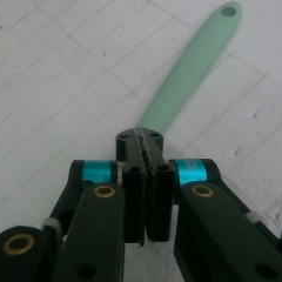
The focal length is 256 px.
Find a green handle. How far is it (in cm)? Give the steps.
Pixel: (184, 77)
Edge pixels: (179, 58), (205, 76)
Apparent span = √((205 − 179)² + (76 − 58)²) = 32 px
Real span ≈ 1.6 cm
Depth = focal length × real span ÷ apparent span = 256 × 1.6 ÷ 32 = 12.8 cm
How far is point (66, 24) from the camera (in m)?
0.157
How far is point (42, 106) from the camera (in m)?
0.138
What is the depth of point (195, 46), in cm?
12.5
